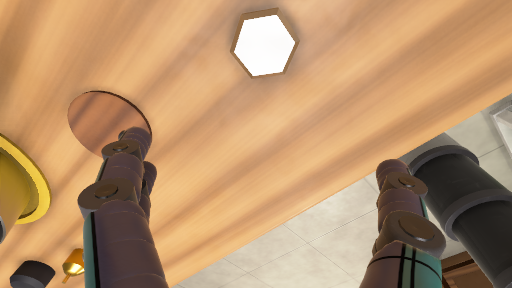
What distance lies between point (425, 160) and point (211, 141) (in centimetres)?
51.7

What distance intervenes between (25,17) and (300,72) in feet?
0.698

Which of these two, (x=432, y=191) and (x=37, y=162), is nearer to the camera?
(x=37, y=162)

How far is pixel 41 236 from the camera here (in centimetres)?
32.6

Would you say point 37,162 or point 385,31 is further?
point 37,162

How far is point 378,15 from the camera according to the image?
168mm

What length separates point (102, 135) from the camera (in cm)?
22.5

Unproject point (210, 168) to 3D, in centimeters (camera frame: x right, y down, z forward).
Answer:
(-4.8, 2.6, 24.9)

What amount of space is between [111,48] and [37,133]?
12.9cm

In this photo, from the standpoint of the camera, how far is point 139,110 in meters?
0.215

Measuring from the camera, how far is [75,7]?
173mm

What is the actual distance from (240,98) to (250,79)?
0.019 m

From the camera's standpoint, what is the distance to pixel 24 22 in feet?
0.589

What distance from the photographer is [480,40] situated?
6.86 inches

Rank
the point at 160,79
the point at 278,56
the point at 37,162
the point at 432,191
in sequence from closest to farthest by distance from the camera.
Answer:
the point at 278,56 < the point at 160,79 < the point at 37,162 < the point at 432,191

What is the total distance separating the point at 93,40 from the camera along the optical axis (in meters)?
0.185

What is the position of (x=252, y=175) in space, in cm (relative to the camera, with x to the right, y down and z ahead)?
(-0.4, 3.4, 25.2)

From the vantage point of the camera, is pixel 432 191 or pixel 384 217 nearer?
pixel 384 217

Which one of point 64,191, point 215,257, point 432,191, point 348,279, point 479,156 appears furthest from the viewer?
point 348,279

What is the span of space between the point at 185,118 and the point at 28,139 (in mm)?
166

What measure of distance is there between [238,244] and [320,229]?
4.658 ft

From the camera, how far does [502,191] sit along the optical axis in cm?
41.4

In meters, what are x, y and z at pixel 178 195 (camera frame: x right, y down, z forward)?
(-0.089, 0.059, 0.273)
